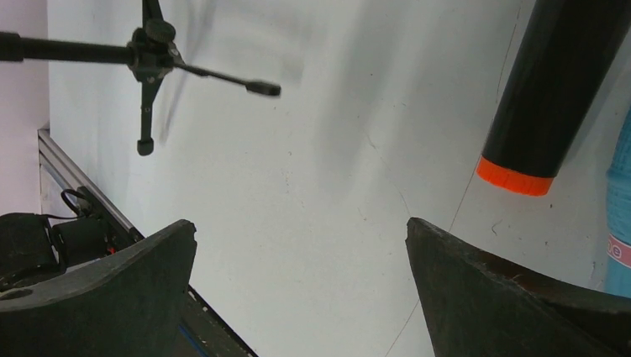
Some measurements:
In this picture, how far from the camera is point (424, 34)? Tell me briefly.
From the lens, point (424, 34) is about 20.8cm away.
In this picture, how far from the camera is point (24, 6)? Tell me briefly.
From the lens, point (24, 6) is about 57.7cm away.
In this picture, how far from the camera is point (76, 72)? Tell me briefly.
From the lens, point (76, 72) is about 51.9cm away.
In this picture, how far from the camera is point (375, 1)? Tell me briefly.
From the lens, point (375, 1) is about 22.4cm away.
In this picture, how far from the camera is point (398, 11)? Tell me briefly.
From the lens, point (398, 11) is about 21.5cm away.
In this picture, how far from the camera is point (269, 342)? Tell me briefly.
From the lens, point (269, 342) is about 33.7cm away.
